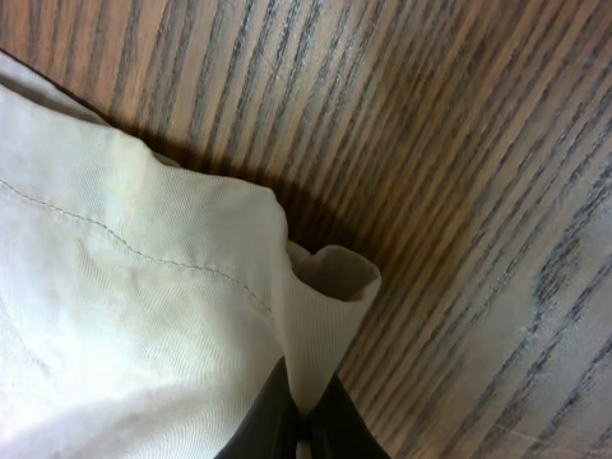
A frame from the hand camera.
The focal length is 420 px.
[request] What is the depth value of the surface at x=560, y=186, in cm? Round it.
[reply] Roughly 8 cm.
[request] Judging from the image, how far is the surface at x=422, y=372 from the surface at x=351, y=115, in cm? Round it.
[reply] Estimated: 6 cm.
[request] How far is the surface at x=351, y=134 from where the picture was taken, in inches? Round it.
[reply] The depth is 3 in.
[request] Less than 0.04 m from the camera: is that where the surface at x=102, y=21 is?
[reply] No.
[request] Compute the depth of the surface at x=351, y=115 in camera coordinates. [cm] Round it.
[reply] It's roughly 8 cm from the lens.
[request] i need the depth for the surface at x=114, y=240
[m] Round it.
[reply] Roughly 0.10 m from the viewpoint.
